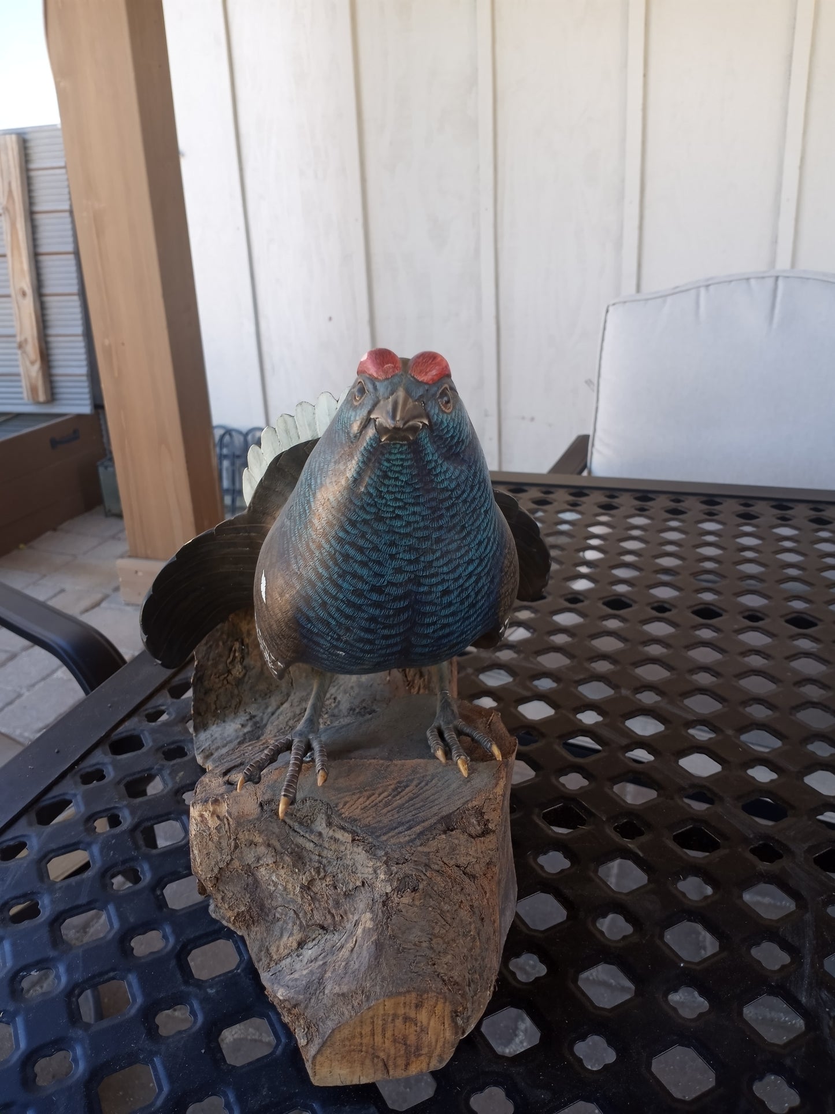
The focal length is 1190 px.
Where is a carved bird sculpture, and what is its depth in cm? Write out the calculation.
Location: (361, 556)
Edges: (241, 777), (478, 442)
Apparent size = sqrt((478 - 241)^2 + (777 - 442)^2) = 410 px
True size ≈ 16.0 cm
Distance from the camera = focal length * true size / apparent size = 1190 * 16.0 / 410 = 46.4 cm
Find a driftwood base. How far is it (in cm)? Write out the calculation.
Location: (361, 873)
Edges: (244, 616), (425, 1070)
Apparent size = sqrt((425 - 244)^2 + (1070 - 616)^2) = 489 px
True size ≈ 18.5 cm
Distance from the camera = focal length * true size / apparent size = 1190 * 18.5 / 489 = 45.0 cm
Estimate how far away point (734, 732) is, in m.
0.581
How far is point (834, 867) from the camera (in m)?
0.510
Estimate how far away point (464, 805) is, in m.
0.453
